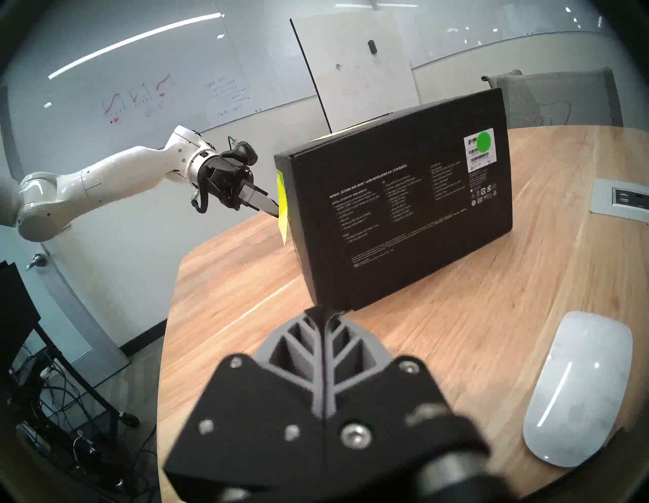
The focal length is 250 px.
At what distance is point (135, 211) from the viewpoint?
161.4cm

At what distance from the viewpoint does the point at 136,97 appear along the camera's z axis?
1455 millimetres

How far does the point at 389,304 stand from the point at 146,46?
229.3 cm

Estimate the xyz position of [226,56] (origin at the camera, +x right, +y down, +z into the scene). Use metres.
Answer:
(-0.735, -1.459, 1.705)

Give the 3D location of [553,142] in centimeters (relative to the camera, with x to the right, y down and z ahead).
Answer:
(53.2, -23.3, 46.1)

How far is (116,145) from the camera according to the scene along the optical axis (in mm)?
1463

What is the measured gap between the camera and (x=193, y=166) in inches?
17.01

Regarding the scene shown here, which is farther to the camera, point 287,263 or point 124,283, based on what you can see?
point 124,283

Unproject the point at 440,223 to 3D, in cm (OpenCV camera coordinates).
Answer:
(11.3, -2.0, 22.8)

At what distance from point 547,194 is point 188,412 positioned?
494 millimetres

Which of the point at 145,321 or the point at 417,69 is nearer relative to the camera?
the point at 145,321

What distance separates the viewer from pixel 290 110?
6.776 feet

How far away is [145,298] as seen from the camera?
1.746 meters

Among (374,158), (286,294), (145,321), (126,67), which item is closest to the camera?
(374,158)

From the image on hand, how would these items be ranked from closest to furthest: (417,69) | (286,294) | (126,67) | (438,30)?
(286,294) < (126,67) < (438,30) < (417,69)

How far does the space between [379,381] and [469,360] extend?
12.9 cm

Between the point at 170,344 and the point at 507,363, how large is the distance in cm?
36.1

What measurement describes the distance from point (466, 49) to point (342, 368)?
298.1cm

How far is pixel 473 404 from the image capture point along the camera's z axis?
0.129m

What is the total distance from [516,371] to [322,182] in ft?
0.606

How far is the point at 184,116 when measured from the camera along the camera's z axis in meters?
1.661

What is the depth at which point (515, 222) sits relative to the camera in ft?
0.884

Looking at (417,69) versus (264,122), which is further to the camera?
(417,69)
